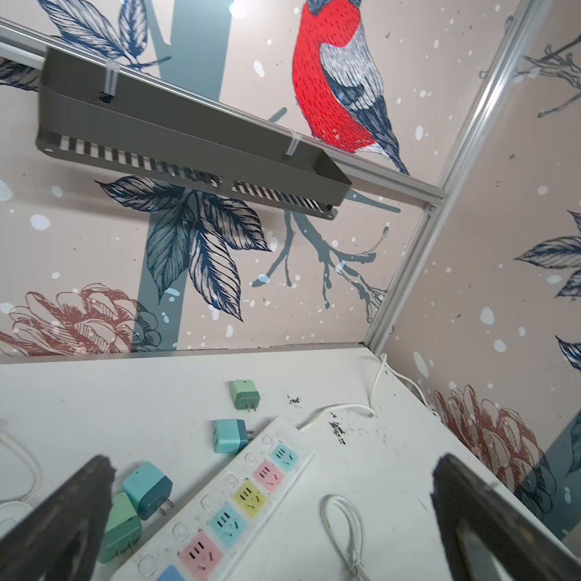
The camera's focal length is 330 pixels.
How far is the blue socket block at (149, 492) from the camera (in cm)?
37.7
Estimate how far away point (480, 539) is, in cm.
7.5
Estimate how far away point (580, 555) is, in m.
0.561
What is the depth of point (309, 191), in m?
0.468
